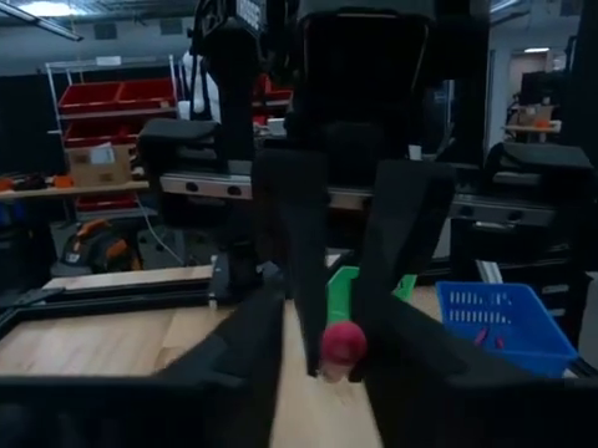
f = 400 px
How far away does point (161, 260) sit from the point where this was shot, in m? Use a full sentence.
Point (161, 260) is at a depth of 2.724 meters.
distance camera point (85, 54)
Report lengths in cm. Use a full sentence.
From the lens, point (85, 54) is about 439.1 centimeters away.
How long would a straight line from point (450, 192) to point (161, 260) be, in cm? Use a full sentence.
Point (450, 192) and point (161, 260) sit about 277.1 centimeters from each other.
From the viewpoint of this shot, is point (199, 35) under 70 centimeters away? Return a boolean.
true
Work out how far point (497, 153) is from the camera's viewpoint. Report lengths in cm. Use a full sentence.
Measured from the camera, point (497, 153) is 16.3 centimeters away.
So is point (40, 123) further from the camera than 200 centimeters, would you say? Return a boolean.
true
